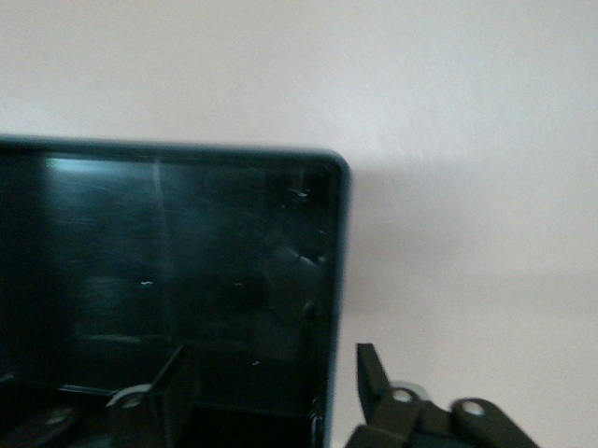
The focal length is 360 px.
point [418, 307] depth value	30.2 centimetres
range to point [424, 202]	28.4 centimetres
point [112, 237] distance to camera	29.5 centimetres
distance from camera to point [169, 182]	27.9 centimetres
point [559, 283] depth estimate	28.6 centimetres
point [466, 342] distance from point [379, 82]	22.4 centimetres
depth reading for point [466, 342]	30.3 centimetres
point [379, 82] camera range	27.0 centimetres
